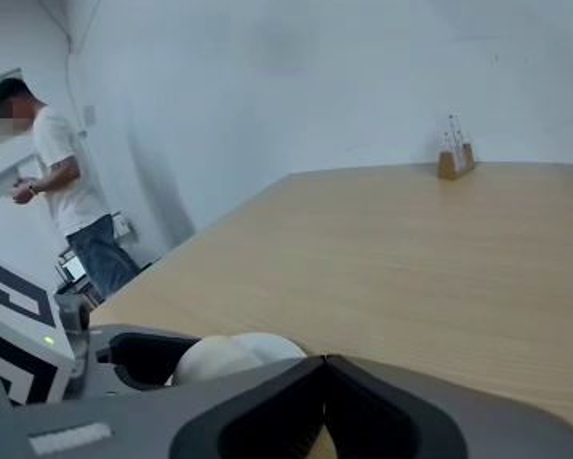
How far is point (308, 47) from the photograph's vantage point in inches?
22.73

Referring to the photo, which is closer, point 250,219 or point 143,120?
point 250,219

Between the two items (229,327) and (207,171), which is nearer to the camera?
(229,327)

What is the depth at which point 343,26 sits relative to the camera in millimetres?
497

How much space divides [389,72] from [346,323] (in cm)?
58.1

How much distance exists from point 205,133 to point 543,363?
3.816 feet

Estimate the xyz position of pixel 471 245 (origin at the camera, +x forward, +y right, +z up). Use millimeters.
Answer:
(246, 228, -18)

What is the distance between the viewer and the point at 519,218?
0.247 meters

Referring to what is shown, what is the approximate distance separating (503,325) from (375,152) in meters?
0.569

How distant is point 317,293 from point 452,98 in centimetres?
53.5

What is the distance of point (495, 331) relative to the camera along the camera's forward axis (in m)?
0.147

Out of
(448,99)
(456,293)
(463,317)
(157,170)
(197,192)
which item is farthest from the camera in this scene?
(157,170)

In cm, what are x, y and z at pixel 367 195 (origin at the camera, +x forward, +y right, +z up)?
(47.7, 16.5, 7.1)

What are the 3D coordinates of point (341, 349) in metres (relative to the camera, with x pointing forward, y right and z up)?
(0.200, 0.048, -0.109)

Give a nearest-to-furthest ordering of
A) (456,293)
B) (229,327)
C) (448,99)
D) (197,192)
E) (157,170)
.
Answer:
(456,293)
(229,327)
(448,99)
(197,192)
(157,170)

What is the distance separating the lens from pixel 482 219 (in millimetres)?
278

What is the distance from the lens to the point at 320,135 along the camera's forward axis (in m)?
0.701

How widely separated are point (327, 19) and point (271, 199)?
497 mm

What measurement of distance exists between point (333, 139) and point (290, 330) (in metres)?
0.593

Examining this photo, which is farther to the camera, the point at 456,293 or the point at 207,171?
the point at 207,171

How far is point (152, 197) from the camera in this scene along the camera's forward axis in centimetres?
166.7

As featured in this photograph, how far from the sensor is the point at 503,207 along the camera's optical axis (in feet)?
0.928

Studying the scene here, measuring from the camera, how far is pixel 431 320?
0.612 ft
